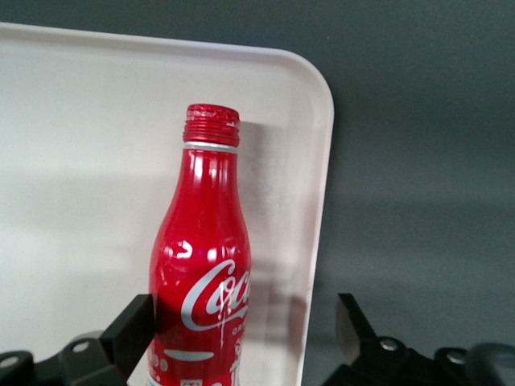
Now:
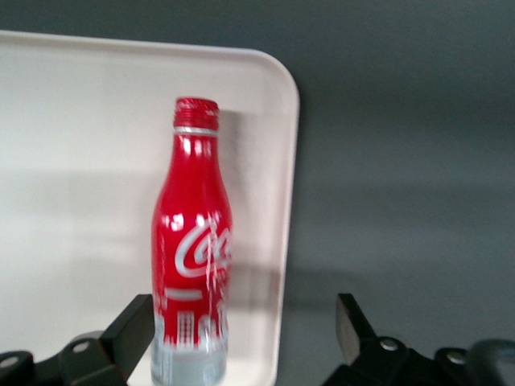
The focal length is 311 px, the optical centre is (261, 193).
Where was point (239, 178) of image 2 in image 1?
[258, 204]
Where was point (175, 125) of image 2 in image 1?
[186, 138]
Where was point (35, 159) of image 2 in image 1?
[17, 172]
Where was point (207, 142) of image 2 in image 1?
[224, 160]
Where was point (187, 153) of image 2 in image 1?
[199, 172]
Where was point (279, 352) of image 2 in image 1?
out of view
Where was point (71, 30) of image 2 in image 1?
[66, 22]
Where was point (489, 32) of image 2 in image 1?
out of view
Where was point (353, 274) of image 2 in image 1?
[391, 324]
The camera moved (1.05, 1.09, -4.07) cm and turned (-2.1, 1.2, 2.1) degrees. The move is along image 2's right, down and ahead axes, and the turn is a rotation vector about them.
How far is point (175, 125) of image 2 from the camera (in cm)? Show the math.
Match in image 1: (186, 138)
Lens distortion: small
Corrected for the turn = (186, 138) rotated by (2.1, -1.2, -2.1) degrees = (176, 129)
Shift in y = 129 - 125 = 4 px, too small to triangulate
Depth ≈ 19.2 cm
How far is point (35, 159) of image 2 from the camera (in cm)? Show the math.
Match in image 1: (17, 172)
Lens distortion: small
Corrected for the turn = (17, 172) rotated by (2.1, -1.2, -2.1) degrees = (5, 169)
Shift in x = 5 - 35 = -30 px
Pixels from centre = 5 - 261 = -256 px
Depth = (focal length × move right - pixels from centre × move ahead) / shift = (311 × 1.05 - (-256) × (-4.07)) / (-30) = (326.55 - 1041.92) / (-30) = -715.37 / (-30) = 23.8 cm
